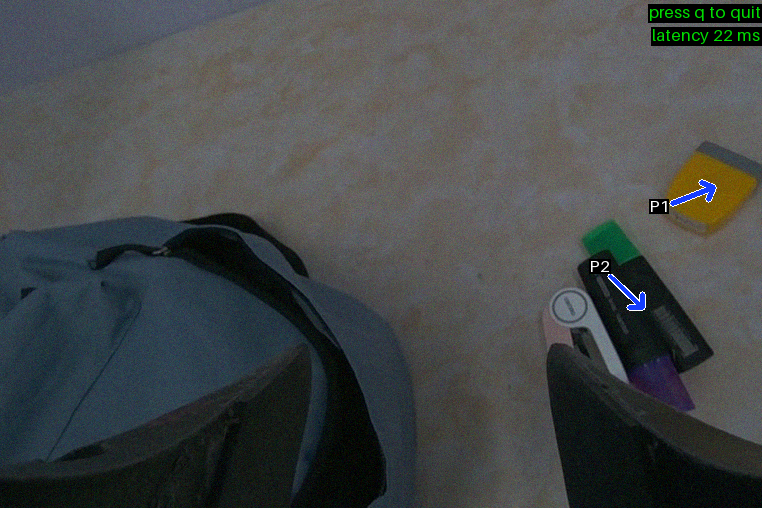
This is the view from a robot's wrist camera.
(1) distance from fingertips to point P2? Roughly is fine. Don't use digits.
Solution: Twenty centimetres.
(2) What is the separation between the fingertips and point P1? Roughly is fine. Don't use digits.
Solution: Twenty-six centimetres.
